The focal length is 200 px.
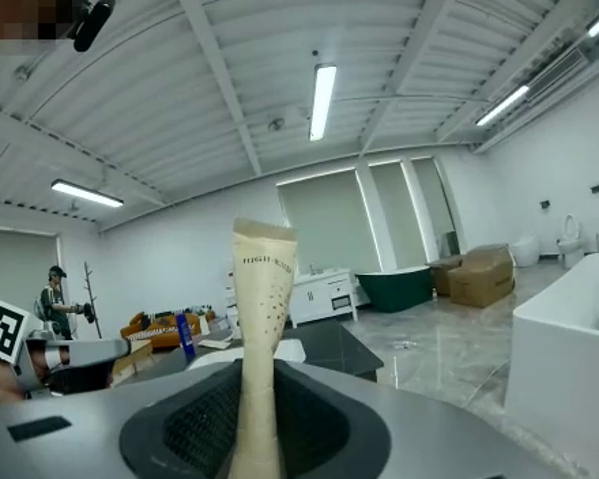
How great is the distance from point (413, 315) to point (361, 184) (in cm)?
242.7

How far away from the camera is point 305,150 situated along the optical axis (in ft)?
11.609

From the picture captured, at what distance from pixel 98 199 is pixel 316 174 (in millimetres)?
3623

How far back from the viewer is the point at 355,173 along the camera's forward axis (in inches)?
155.50

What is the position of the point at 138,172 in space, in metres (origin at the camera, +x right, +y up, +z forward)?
(-2.370, 1.091, 2.453)

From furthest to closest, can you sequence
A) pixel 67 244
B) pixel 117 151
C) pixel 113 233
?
pixel 113 233, pixel 67 244, pixel 117 151

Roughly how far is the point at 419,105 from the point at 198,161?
11.686 feet

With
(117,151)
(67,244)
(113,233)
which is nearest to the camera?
(117,151)

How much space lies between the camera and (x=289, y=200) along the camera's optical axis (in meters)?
3.802

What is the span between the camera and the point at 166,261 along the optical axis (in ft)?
11.284

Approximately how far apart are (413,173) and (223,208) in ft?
12.349

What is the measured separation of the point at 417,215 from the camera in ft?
12.890

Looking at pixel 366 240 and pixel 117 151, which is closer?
pixel 117 151

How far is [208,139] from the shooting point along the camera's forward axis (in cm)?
244.1

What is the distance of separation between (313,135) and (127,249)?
416.0cm

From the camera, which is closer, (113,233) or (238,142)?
(238,142)

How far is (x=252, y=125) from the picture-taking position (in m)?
2.522

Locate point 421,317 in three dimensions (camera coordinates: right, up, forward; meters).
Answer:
(1.658, -0.995, 2.511)

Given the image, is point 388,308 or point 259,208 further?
point 259,208

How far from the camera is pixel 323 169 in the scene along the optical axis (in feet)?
12.808

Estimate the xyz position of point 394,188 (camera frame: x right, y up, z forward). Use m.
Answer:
(1.857, 1.001, 3.947)

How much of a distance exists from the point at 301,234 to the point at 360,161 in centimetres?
183.6

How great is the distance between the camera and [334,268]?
371.8 centimetres
